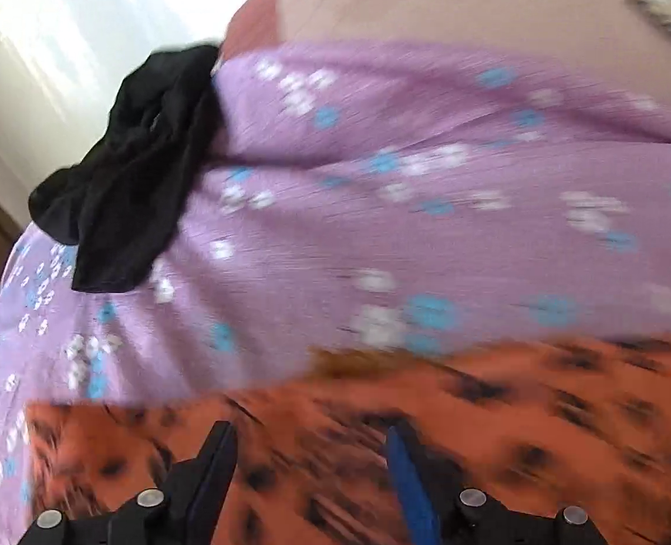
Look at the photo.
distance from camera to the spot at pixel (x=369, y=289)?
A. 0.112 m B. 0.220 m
B

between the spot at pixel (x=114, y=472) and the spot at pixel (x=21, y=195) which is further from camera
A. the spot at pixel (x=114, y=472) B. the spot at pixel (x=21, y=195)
B

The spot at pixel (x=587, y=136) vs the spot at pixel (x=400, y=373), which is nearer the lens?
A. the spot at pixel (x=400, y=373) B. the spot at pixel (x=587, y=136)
A

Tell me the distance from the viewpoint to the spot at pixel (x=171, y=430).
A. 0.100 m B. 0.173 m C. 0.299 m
B

